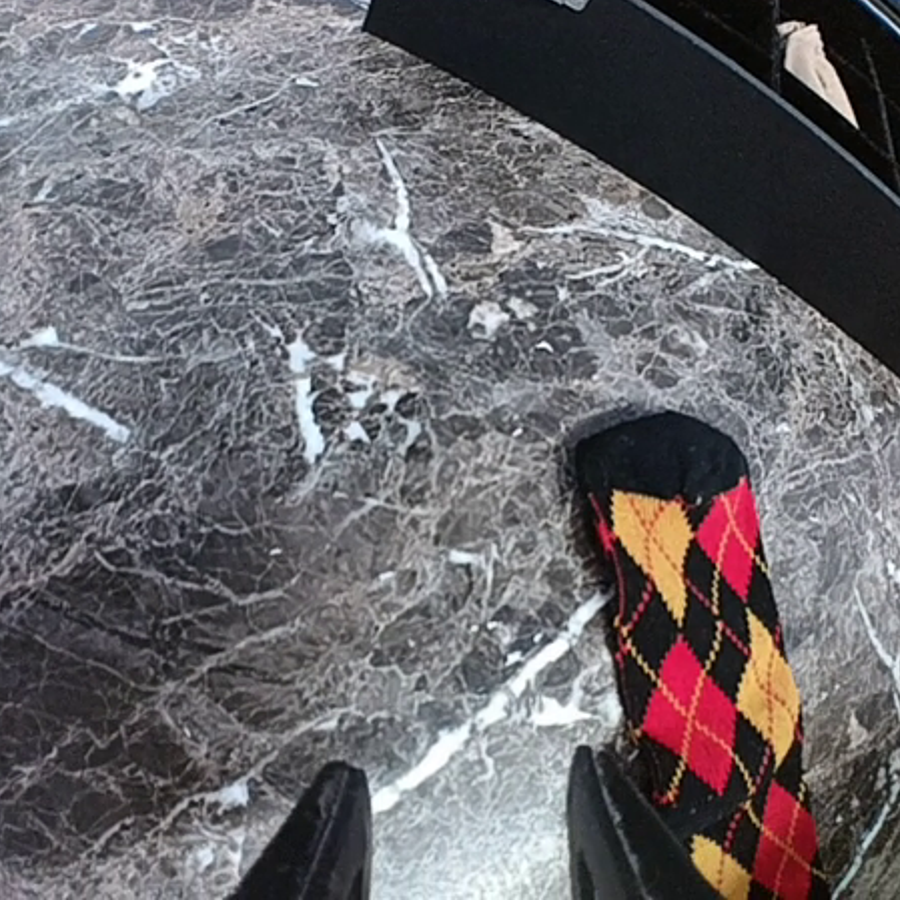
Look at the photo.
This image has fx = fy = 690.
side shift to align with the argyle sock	Right 81 mm.
